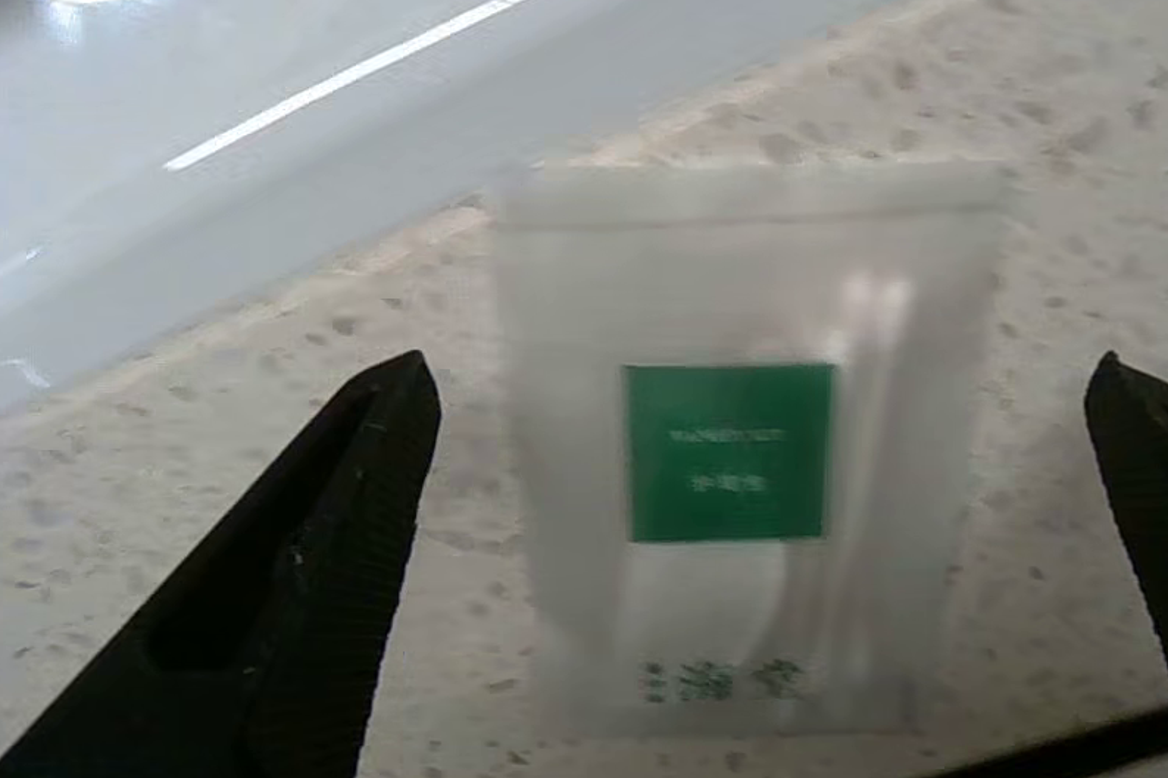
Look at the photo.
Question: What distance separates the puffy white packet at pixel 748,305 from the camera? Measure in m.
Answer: I'd estimate 0.132 meters.

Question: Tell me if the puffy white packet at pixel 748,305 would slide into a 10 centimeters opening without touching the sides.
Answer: yes

